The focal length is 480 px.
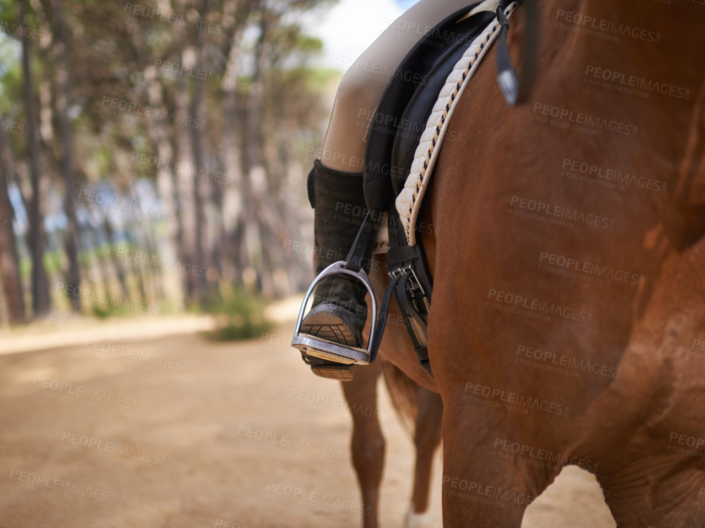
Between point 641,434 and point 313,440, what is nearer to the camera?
point 641,434

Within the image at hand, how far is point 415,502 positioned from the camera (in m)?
3.73

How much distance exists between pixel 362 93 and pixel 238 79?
16806mm

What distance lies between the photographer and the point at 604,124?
119cm

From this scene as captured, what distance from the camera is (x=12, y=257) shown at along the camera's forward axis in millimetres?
12607

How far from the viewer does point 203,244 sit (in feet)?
52.4

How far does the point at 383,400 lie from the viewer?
8273mm

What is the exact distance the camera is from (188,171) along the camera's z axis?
14.8m

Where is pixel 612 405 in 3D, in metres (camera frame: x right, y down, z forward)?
(0.62, 0.34, 1.17)

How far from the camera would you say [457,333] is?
1373mm

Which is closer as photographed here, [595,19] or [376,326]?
[595,19]

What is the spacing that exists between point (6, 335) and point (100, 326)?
2.31 metres

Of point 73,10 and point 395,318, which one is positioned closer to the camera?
point 395,318

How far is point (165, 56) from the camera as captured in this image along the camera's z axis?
18618 millimetres

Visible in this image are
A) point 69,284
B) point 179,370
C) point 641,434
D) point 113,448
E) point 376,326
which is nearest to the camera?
point 641,434

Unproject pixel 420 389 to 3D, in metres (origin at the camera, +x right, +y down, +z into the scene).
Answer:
(0.53, 0.99, 3.80)

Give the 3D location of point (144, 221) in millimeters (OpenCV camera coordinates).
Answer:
(-14286, -2893, 32528)

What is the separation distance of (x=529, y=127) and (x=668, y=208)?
37 centimetres

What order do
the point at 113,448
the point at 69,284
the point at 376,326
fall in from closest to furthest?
the point at 376,326
the point at 113,448
the point at 69,284

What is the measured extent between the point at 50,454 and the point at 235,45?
1448 centimetres

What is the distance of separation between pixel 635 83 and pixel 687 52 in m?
0.11

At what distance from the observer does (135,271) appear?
95.1ft

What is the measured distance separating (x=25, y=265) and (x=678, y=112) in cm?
7091
